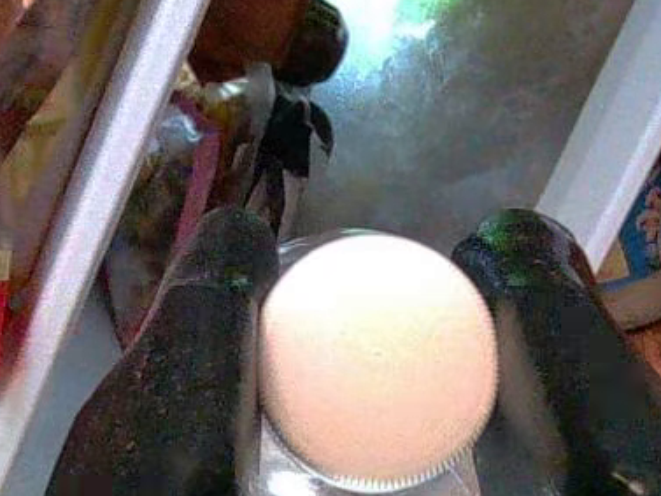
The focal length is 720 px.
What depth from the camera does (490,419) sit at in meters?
0.084

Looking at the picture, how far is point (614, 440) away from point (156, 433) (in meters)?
0.039

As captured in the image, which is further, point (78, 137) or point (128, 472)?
point (78, 137)

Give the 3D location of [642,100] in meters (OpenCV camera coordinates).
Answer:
(0.110, -0.052, 0.249)

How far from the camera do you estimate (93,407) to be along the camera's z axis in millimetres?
65

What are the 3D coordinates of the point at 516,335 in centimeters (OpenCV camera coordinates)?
(2.0, 0.9, 7.7)

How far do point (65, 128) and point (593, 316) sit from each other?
0.152 metres

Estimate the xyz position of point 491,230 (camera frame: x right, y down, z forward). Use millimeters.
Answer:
(21, -2, 95)

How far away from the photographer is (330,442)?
0.253ft

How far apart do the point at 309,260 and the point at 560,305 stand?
0.028 m

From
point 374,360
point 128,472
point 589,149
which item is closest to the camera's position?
point 128,472

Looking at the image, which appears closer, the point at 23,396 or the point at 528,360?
the point at 528,360

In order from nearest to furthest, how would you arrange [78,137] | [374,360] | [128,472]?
1. [128,472]
2. [374,360]
3. [78,137]

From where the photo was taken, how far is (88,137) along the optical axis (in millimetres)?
197

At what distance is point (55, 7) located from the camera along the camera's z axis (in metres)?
0.158

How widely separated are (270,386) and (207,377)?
0.013 m

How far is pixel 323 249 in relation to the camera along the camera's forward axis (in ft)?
0.271

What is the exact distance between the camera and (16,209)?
0.607 feet

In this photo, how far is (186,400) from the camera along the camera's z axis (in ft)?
0.208

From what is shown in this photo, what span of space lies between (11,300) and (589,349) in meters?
0.178

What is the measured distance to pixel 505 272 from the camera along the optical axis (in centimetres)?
8.5
